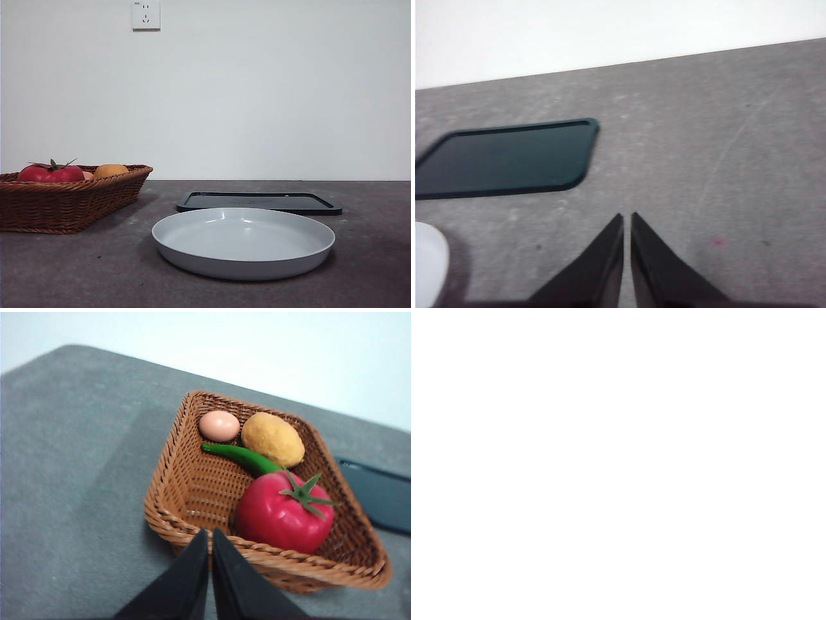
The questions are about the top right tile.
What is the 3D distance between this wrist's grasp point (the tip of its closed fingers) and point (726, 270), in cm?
13.9

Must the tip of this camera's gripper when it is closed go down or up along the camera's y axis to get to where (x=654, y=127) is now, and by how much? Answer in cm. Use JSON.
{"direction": "up", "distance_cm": 6.7}

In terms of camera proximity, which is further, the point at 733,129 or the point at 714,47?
the point at 714,47

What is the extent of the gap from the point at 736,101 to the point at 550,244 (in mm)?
346

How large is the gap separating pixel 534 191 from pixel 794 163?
288 mm

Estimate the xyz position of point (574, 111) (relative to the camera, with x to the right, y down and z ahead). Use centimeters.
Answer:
(-8.9, -7.4, 50.9)

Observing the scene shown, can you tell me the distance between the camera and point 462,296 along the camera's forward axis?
23.6cm

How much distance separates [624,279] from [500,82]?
633 mm

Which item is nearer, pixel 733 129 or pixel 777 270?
pixel 777 270

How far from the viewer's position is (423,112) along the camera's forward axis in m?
0.612

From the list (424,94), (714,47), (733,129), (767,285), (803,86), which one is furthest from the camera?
(424,94)

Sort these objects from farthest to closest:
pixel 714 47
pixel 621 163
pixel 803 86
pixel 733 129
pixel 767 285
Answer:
pixel 714 47, pixel 803 86, pixel 733 129, pixel 621 163, pixel 767 285

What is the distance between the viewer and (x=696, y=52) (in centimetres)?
67.8

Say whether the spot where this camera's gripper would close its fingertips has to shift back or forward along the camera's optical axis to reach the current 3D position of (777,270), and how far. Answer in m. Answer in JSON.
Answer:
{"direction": "forward", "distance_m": 0.093}

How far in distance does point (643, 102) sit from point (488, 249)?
12.94 inches

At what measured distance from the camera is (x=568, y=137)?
0.425 metres

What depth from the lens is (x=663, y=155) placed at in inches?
14.13

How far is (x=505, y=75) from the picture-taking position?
0.734m

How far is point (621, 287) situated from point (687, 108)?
1.003ft

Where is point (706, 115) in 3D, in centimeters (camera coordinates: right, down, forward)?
(11.9, -5.6, 42.8)

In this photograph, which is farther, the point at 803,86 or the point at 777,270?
the point at 803,86

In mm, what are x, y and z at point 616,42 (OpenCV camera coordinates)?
(-22, -259, 675)

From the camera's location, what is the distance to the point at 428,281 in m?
0.246

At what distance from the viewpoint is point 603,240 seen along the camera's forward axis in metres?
0.096

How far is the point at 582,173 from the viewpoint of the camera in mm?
345

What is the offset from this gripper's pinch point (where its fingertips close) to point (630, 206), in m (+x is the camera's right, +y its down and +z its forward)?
(0.005, 0.025, 0.170)

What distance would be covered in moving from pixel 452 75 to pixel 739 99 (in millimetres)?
691
